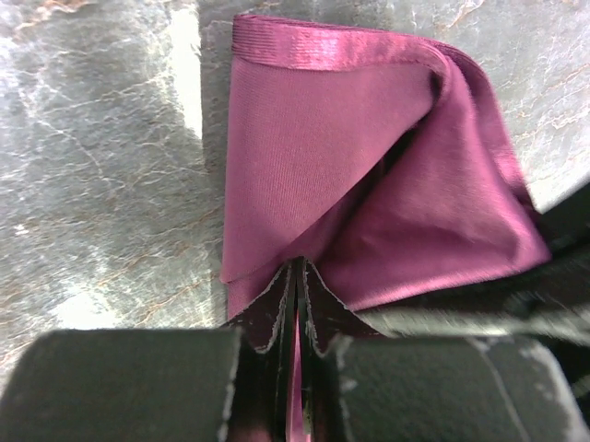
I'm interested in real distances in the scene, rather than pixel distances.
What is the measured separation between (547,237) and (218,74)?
0.11m

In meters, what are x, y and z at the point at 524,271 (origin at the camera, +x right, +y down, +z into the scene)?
(0.066, 0.014, 0.106)

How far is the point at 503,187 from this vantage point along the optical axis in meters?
0.11

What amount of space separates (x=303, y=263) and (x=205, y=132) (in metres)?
0.06

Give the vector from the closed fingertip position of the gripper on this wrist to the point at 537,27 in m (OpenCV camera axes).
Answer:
(0.106, -0.105, 0.008)

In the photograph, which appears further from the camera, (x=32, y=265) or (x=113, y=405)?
(x=32, y=265)

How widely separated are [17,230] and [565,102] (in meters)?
0.26

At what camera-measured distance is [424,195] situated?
0.12 m

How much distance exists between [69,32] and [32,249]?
5.8 centimetres

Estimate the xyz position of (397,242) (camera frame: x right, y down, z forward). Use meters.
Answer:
(0.033, 0.007, 0.124)

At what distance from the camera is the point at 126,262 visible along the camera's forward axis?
4.53 inches

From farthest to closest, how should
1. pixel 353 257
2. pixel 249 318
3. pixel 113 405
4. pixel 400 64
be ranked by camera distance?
pixel 353 257, pixel 400 64, pixel 249 318, pixel 113 405

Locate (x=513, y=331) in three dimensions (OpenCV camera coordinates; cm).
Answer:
(6.1, 3.1, 10.3)

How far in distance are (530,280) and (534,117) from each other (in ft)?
0.43

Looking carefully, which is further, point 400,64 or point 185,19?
point 400,64

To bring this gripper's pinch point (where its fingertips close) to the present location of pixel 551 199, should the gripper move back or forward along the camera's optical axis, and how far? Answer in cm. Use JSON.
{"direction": "forward", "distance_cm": 11.0}

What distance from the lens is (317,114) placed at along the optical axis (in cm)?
10.7

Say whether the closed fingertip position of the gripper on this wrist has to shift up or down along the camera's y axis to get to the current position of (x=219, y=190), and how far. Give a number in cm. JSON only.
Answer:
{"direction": "up", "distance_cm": 2.9}

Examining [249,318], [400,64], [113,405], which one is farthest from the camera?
[400,64]

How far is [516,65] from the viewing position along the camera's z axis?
0.536 feet

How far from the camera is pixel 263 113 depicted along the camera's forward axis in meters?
0.10

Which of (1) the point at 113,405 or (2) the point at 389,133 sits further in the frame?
(2) the point at 389,133

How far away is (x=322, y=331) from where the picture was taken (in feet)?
0.26

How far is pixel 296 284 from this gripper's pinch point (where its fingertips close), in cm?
2.7

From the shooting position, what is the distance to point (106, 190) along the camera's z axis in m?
0.10

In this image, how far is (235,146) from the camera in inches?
4.20
